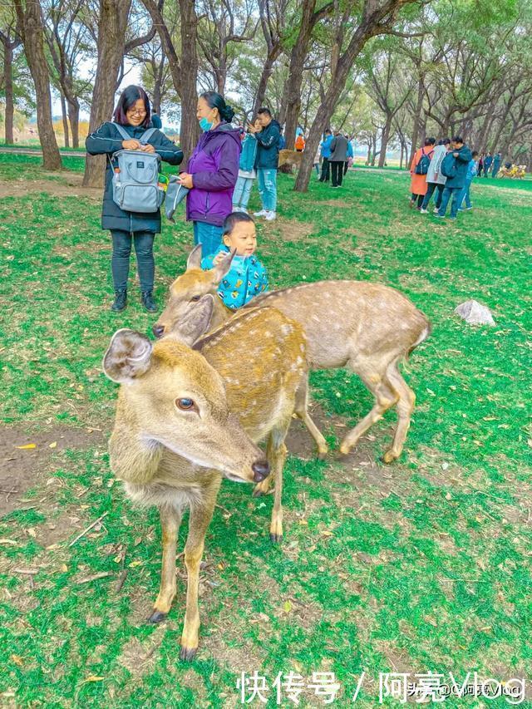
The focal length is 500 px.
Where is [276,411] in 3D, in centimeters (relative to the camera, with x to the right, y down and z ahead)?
(7, 36, 321)

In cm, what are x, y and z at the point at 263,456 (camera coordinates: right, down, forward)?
(-1, 44, 215)

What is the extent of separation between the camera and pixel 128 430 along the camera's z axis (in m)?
2.32

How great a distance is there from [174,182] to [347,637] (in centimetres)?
441

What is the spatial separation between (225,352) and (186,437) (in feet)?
3.06

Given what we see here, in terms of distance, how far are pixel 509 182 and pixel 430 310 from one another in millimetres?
32839

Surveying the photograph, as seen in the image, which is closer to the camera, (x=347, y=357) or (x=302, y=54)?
(x=347, y=357)

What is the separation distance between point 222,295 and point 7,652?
2898mm

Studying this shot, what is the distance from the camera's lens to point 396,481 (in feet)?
12.9

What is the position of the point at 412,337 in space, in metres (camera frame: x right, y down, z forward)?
(1.22, -0.14, 4.13)

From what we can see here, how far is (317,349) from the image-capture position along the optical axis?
4.00 meters

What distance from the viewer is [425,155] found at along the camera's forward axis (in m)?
13.5

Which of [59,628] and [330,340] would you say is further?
[330,340]

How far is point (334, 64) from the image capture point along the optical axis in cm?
1416

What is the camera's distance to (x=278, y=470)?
3377mm

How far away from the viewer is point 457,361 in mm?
5930

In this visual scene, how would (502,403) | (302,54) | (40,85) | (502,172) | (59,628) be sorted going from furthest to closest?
1. (502,172)
2. (302,54)
3. (40,85)
4. (502,403)
5. (59,628)

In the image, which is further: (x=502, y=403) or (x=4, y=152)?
(x=4, y=152)

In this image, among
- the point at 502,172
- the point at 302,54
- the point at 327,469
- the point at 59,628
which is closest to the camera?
the point at 59,628

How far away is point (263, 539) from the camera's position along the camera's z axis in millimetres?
3260

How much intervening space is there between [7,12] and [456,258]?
25356 mm

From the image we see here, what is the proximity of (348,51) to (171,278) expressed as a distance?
10.6m

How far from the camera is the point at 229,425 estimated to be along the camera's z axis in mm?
2186
